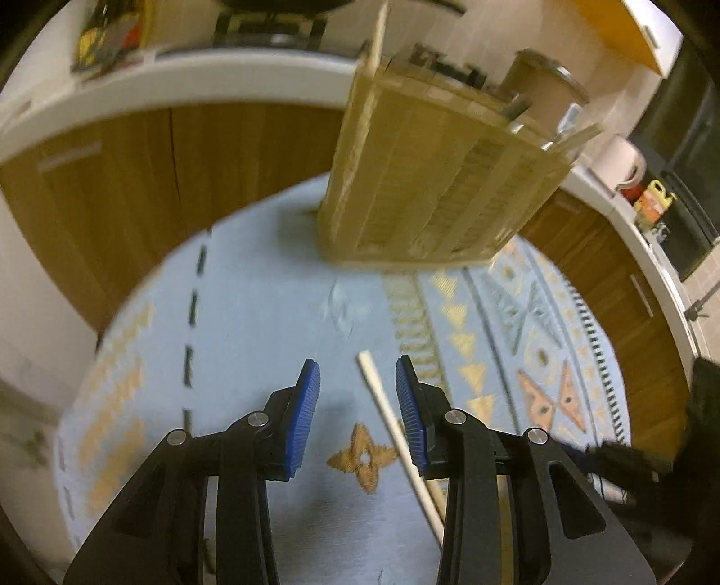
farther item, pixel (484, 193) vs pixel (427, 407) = Pixel (484, 193).
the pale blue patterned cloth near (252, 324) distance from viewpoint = 0.172 m.
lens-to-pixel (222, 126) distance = 0.255 m.
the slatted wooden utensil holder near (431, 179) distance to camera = 0.155 m.
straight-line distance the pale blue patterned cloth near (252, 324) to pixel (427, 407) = 0.129 m.
